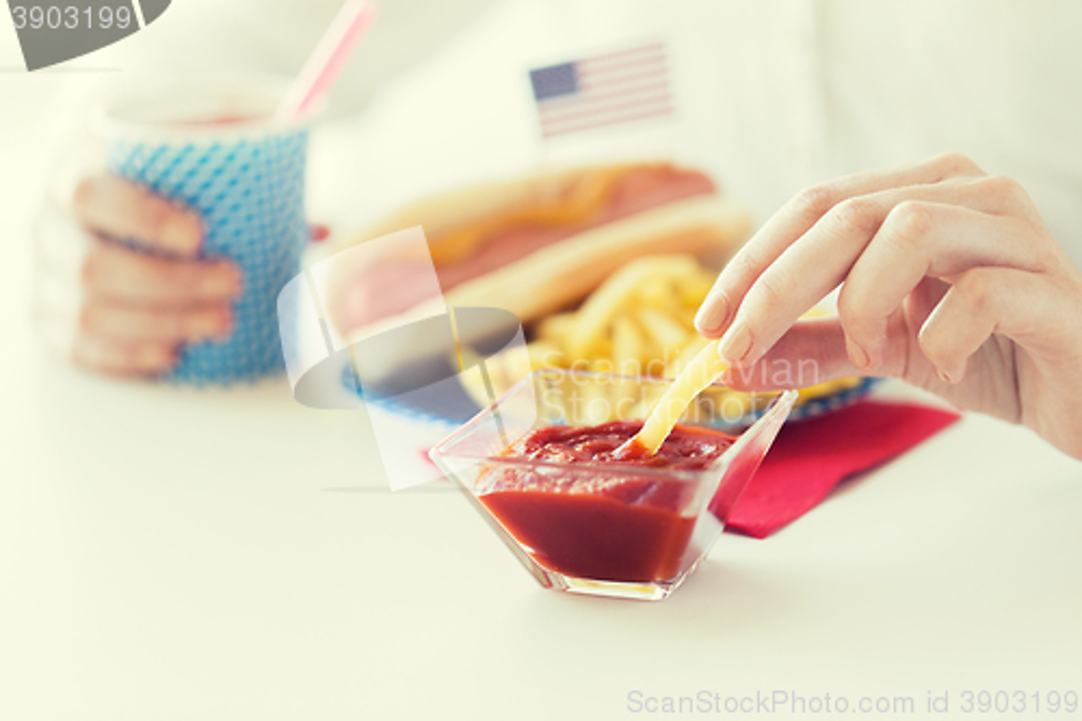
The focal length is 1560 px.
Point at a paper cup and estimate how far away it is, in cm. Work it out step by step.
Position in the image: (228, 195)
Endpoints: (189, 79), (271, 373)
Span in the image = √((271 - 189)² + (373 - 79)²) = 305 px
True span ≈ 9.2 cm
Distance from the camera = focal length × true span / span in the image = 1560 × 9.2 / 305 = 47.1 cm
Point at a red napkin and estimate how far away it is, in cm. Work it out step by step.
Position in the image: (827, 460)
Endpoints: (726, 529), (953, 412)
Span in the image = √((953 - 726)² + (529 - 412)²) = 255 px
True span ≈ 6.9 cm
Distance from the camera = focal length × true span / span in the image = 1560 × 6.9 / 255 = 42.2 cm
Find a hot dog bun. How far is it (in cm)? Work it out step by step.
Position in the image: (542, 241)
Endpoints: (330, 289), (732, 202)
Span in the image = √((732 - 330)² + (289 - 202)²) = 411 px
True span ≈ 13.2 cm
Distance from the camera = focal length × true span / span in the image = 1560 × 13.2 / 411 = 50.1 cm
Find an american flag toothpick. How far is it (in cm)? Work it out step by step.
Position in the image: (602, 89)
Endpoints: (537, 105), (667, 74)
Span in the image = √((667 - 537)² + (105 - 74)²) = 134 px
True span ≈ 5.2 cm
Distance from the camera = focal length × true span / span in the image = 1560 × 5.2 / 134 = 60.5 cm
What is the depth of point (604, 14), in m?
0.71
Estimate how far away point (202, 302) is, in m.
0.47
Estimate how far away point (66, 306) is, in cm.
49.0
